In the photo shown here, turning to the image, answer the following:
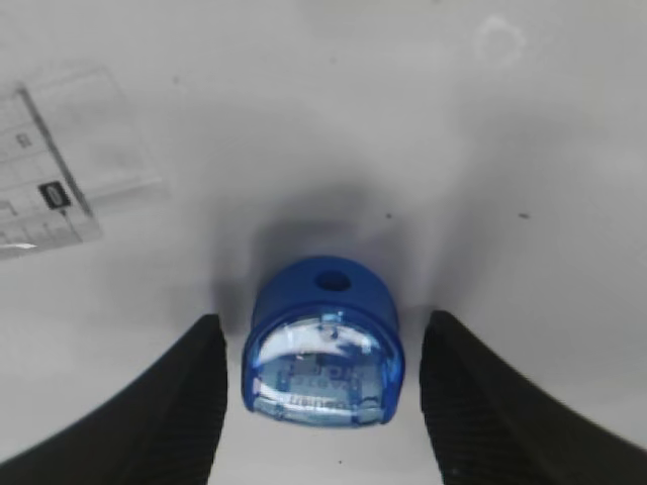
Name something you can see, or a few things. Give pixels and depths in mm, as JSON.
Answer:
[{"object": "blue pencil sharpener", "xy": [324, 344], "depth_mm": 106}]

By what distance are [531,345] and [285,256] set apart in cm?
6.9

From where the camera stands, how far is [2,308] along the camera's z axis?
130 millimetres

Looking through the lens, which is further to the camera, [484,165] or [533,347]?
[533,347]

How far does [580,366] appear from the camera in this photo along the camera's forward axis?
0.134 meters

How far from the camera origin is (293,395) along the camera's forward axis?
0.114 metres

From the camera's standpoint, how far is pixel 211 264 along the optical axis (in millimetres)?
122

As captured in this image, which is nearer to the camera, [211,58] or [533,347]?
[211,58]

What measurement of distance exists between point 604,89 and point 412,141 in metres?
0.038

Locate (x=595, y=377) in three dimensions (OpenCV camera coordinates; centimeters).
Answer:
(7.4, 4.2, 13.6)

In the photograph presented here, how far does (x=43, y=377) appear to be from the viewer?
0.467ft

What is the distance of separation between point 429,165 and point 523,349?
0.060 meters

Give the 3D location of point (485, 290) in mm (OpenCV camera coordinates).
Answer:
(40, 16, 123)

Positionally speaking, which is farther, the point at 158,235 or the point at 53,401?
the point at 53,401

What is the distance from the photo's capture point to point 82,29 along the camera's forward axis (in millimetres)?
96

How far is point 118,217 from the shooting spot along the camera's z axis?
0.116m

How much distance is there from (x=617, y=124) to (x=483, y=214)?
0.032 m

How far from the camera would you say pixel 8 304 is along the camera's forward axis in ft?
0.425
